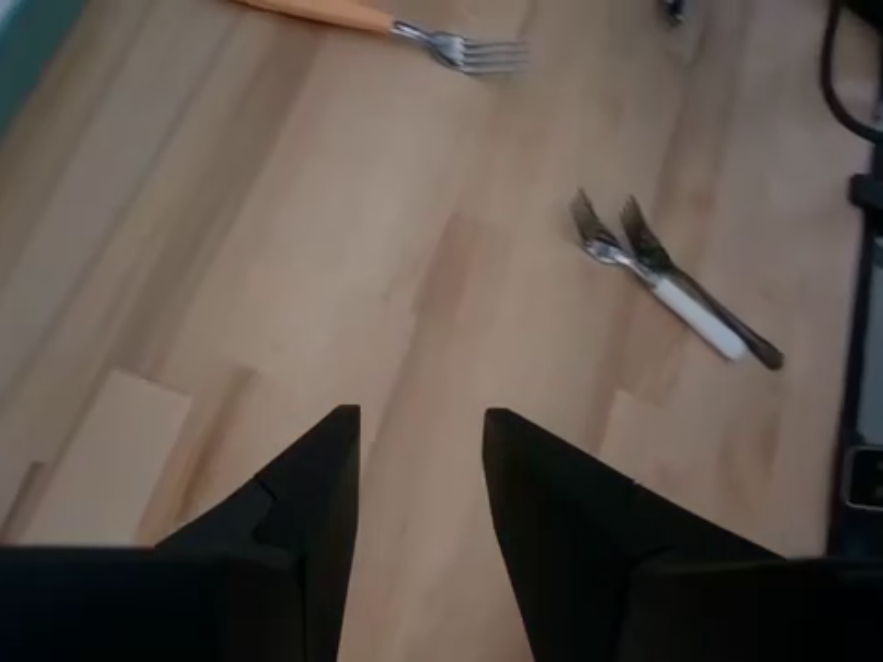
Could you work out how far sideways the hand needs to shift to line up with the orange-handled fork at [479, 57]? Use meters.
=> right by 0.054
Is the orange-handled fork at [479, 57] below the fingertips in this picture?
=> no
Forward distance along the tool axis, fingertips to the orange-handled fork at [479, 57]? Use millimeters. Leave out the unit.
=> 330
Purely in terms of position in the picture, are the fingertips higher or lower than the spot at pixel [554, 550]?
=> higher
